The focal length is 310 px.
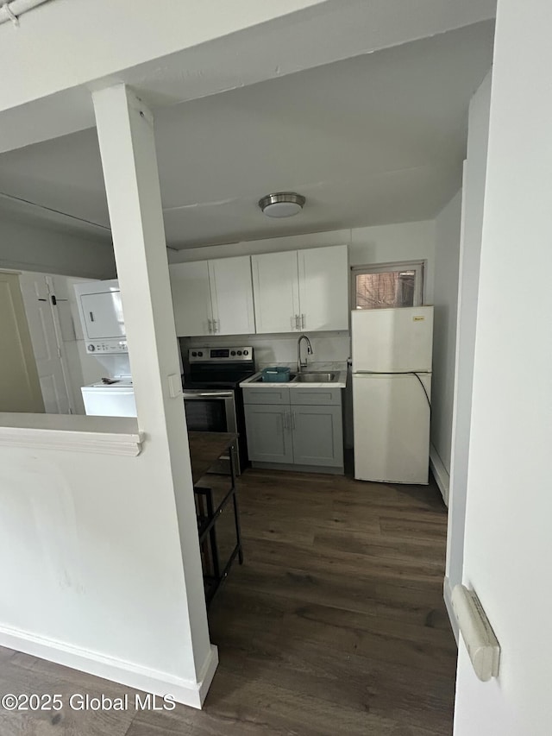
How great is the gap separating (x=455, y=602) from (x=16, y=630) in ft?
6.79

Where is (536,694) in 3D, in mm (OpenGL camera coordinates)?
(342, -428, -400)

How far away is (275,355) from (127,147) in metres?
2.68

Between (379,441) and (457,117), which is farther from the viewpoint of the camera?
(379,441)

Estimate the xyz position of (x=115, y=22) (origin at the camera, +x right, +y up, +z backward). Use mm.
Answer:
(-422, 905, -801)

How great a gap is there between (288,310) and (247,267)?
0.61 metres

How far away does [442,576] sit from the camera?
5.89 feet

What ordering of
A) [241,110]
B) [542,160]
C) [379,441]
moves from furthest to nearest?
[379,441], [241,110], [542,160]

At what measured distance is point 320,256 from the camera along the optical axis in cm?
291

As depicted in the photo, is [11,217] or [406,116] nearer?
[406,116]

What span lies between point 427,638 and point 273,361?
8.46ft

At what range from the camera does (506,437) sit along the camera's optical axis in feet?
1.59

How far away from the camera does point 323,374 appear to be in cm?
324

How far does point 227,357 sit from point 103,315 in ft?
4.49

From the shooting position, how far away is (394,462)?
8.84ft

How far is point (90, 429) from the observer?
45.3 inches

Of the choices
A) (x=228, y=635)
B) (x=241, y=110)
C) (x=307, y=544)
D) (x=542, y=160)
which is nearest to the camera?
(x=542, y=160)

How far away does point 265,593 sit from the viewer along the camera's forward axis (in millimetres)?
1756

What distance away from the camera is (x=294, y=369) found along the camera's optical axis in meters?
3.43

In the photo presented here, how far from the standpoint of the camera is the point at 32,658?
1.49m

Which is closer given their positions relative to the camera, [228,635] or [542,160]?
[542,160]

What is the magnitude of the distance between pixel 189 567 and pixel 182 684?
0.52 m

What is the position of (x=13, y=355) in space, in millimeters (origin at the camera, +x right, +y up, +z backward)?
(-1746, 86, -2029)
